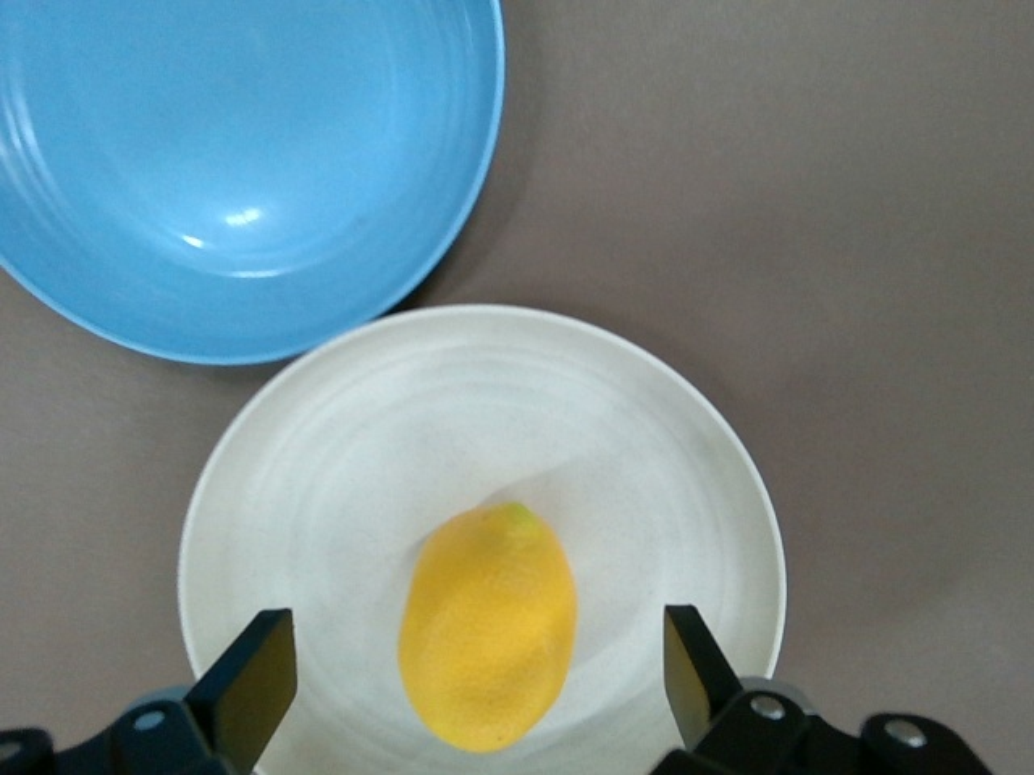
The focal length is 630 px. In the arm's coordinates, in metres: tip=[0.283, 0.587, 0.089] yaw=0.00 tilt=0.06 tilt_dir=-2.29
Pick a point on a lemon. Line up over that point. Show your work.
Lemon: at (487, 638)
Spot straight below the gripper: (491, 554)
Error right in the picture ≈ -0.001 m
Error up in the picture ≈ -0.022 m
Picture right, in the arm's axes = (cos(yaw), sin(yaw)) = (cos(0.00), sin(0.00)) = (1.000, 0.000)
Picture up, in the arm's axes = (-sin(yaw), cos(yaw)) = (0.000, 1.000)
Move = error right * picture right + error up * picture up = -0.001 * (1.000, 0.000) + (-0.022) * (0.000, 1.000) = (-0.001, -0.022) m
New position = tip + move = (0.283, 0.587) + (-0.001, -0.022) = (0.282, 0.565) m
Distance to move = sqrt((-0.001)^2 + (-0.022)^2) = 0.022 m
Lined up already (within 0.02 m)? 0.022 >= 0.02, so no
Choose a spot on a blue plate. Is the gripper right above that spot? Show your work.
Blue plate: at (235, 176)
Spot straight below the gripper: (491, 554)
Error right in the picture ≈ -0.095 m
Error up in the picture ≈ 0.127 m
Picture right, in the arm's axes = (cos(yaw), sin(yaw)) = (cos(0.00), sin(0.00)) = (1.000, 0.000)
Picture up, in the arm's axes = (-sin(yaw), cos(yaw)) = (0.000, 1.000)
Move = error right * picture right + error up * picture up = -0.095 * (1.000, 0.000) + 0.127 * (0.000, 1.000) = (-0.095, 0.127) m
New position = tip + move = (0.283, 0.587) + (-0.095, 0.127) = (0.188, 0.714) m
Distance to move = sqrt((-0.095)^2 + 0.127^2) = 0.159 m
Lined up (within 0.02 m)? 0.159 >= 0.02, so no
